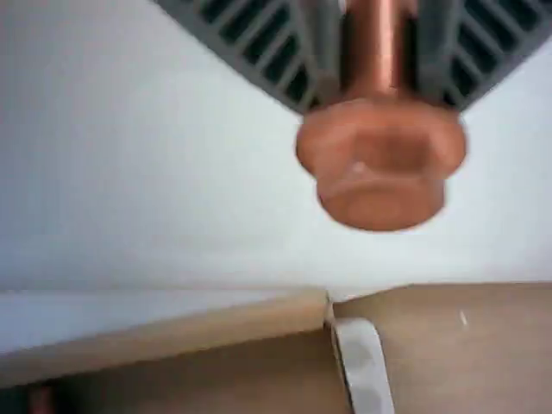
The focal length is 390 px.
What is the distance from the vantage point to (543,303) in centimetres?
23.6

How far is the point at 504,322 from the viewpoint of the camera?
23.7 cm

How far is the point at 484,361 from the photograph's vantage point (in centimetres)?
23.8

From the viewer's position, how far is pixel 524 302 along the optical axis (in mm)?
237

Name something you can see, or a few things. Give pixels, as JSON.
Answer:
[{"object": "copper bolt", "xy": [379, 165]}]

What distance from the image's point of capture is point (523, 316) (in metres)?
0.237
